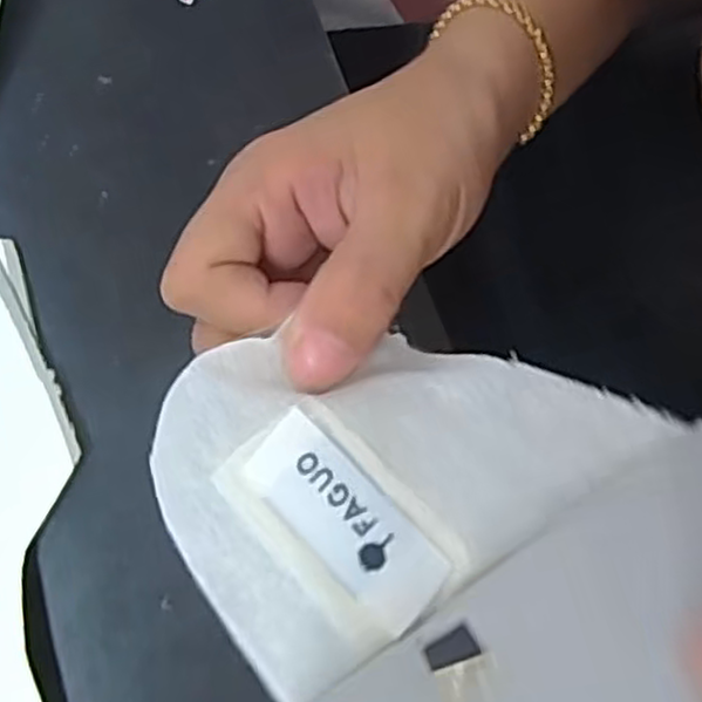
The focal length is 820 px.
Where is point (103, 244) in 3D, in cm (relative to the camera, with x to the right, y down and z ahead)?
(-10.2, -4.4, 32.3)

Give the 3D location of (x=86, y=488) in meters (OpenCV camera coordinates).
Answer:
(-0.102, 0.050, 0.315)

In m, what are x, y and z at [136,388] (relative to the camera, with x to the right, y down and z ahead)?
(-0.086, 0.013, 0.322)

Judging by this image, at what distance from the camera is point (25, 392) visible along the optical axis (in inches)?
12.19

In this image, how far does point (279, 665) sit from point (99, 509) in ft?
0.52

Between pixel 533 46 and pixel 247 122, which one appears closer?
pixel 533 46

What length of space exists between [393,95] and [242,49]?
0.13 metres

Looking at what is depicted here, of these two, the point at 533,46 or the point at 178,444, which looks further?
the point at 533,46

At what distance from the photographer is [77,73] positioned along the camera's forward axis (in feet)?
1.06

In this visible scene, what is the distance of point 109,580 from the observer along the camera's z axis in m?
0.32

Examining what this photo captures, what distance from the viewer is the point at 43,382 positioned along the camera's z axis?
311 mm

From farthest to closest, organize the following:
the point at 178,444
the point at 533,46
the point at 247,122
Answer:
the point at 247,122 > the point at 533,46 > the point at 178,444

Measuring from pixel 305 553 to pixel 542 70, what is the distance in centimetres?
17.2

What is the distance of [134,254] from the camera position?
12.83 inches

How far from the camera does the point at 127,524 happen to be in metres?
0.32

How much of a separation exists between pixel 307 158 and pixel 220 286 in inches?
1.70

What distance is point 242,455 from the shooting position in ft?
0.64

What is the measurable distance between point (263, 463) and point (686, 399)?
260 mm

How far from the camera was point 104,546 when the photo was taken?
0.32 meters

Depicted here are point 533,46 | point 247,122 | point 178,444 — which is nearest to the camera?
point 178,444

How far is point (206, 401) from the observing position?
20.2 cm

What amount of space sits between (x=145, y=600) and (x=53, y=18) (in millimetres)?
238
